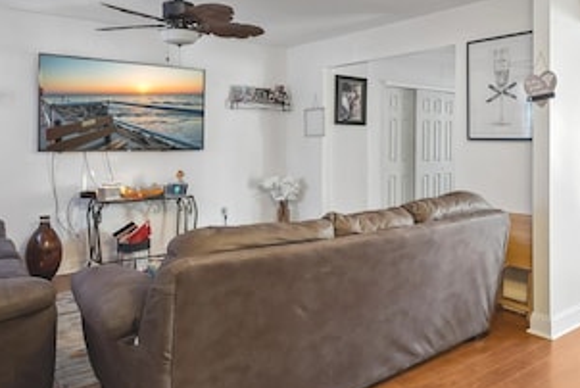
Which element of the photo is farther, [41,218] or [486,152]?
[41,218]

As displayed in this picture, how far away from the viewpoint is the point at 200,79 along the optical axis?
5584 mm

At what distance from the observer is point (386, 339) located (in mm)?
2670

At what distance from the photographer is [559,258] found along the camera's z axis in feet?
11.0

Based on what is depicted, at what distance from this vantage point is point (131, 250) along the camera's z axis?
16.1 feet

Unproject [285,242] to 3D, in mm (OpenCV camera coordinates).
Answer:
(-7, 201, 2263)

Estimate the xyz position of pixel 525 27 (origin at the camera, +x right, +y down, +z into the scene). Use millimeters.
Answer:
(1721, -1212, 3512)

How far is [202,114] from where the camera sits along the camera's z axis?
5620 mm

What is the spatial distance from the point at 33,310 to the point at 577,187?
3.31 metres

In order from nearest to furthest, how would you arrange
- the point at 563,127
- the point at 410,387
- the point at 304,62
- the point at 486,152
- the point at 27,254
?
the point at 410,387, the point at 563,127, the point at 486,152, the point at 27,254, the point at 304,62

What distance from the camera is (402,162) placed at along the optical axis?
20.2 ft

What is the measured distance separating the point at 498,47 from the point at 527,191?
1114 millimetres

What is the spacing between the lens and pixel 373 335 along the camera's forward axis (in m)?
2.59

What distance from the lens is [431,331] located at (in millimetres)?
2919

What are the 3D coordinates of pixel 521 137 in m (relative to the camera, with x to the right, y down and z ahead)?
(1.71, -0.42, 3.61)

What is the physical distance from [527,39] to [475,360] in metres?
2.23

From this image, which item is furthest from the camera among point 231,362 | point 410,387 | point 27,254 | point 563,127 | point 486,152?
point 27,254

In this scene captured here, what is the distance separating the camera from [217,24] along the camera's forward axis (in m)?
3.56

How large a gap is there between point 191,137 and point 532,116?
3.49 m

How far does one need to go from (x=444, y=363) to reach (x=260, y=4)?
3.04m

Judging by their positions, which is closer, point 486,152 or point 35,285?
point 35,285

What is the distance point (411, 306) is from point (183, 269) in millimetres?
1320

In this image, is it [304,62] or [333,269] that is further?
[304,62]
